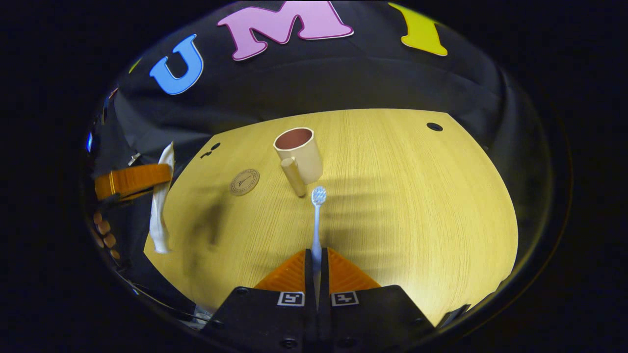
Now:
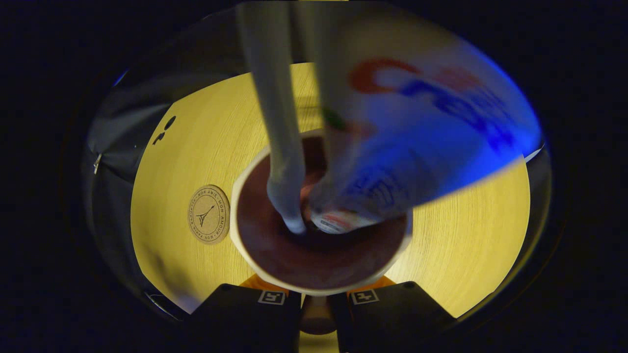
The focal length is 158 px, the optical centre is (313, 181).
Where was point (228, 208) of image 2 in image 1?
[258, 176]
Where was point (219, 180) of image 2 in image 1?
[255, 166]
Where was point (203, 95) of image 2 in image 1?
[243, 131]
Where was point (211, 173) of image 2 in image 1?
[250, 165]
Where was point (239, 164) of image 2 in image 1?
[268, 159]
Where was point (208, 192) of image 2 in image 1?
[248, 171]
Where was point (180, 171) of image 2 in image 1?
[228, 166]
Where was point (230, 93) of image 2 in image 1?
[262, 131]
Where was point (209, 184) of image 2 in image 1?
[248, 168]
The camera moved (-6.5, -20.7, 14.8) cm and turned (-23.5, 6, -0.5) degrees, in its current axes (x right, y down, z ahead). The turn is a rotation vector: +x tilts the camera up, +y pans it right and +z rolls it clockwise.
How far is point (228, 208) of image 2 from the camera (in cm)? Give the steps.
Same point in image 1: (258, 176)
Lens distortion: too large to triangulate
Depth ≈ 18.2 cm
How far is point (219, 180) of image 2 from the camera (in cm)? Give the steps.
Same point in image 1: (255, 166)
Lens distortion: too large to triangulate
Depth ≈ 19.6 cm
